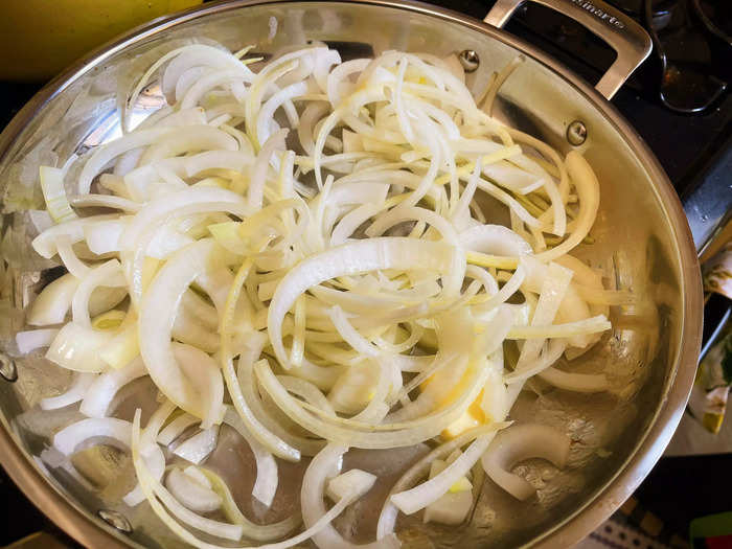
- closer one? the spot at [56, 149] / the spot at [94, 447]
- the spot at [94, 447]
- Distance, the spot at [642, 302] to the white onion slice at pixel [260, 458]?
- 7.0 inches
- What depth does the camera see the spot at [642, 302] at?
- 17.6 inches
